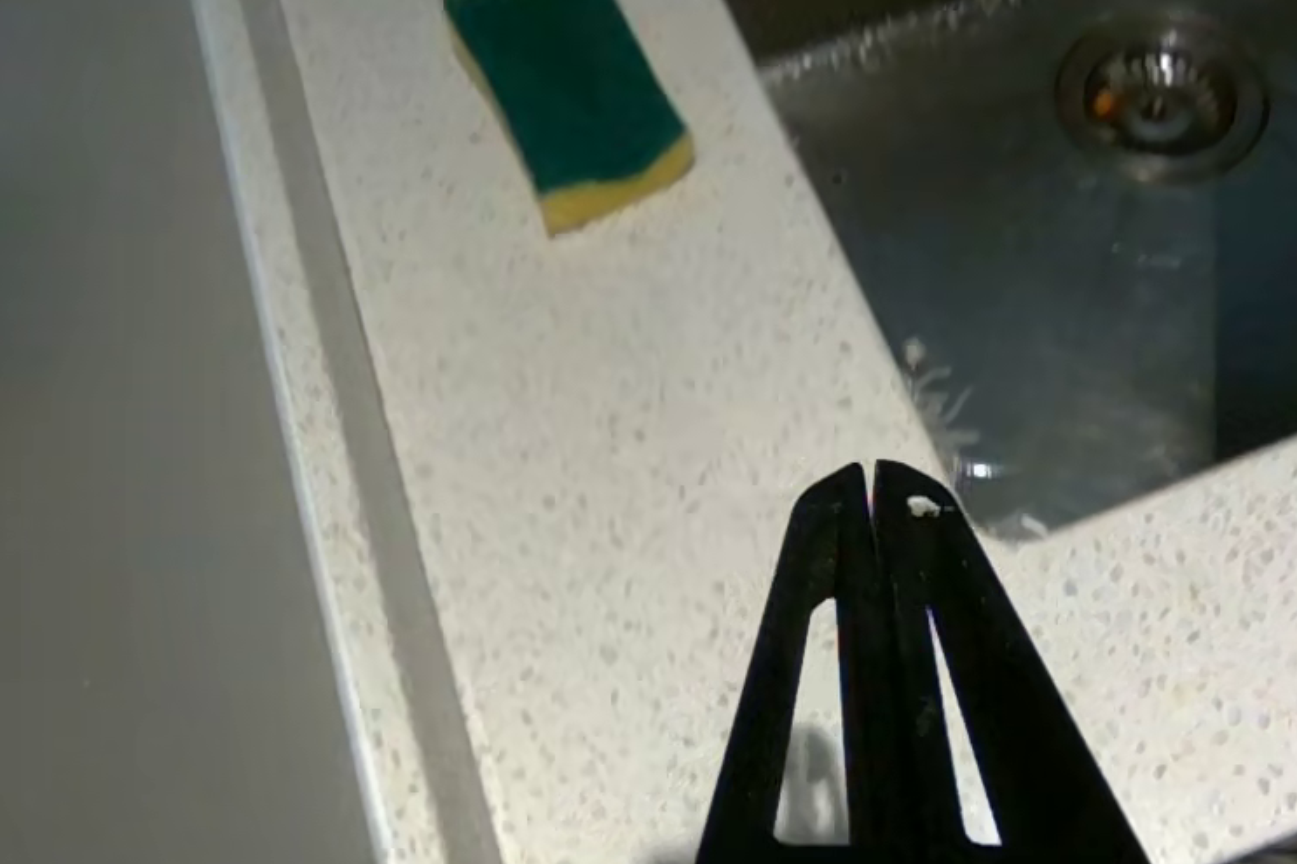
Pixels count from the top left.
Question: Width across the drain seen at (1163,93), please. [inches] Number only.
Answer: 4.6

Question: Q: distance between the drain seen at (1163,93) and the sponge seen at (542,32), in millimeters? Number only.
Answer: 406

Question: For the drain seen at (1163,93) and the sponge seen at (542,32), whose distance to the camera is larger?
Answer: drain

